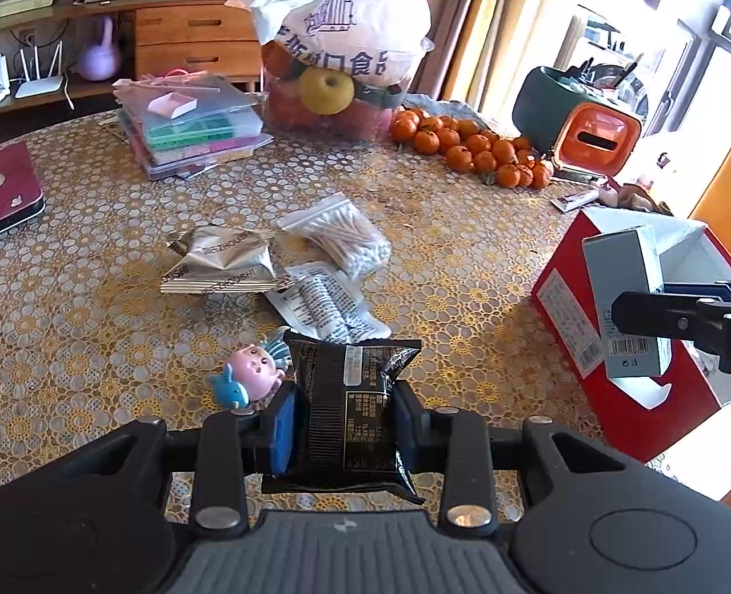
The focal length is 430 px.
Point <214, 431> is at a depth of 3 in.
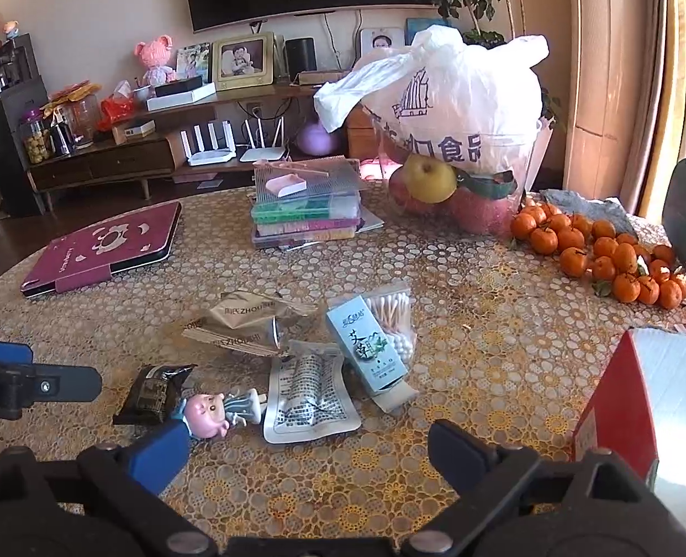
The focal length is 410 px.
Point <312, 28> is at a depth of 66 in.
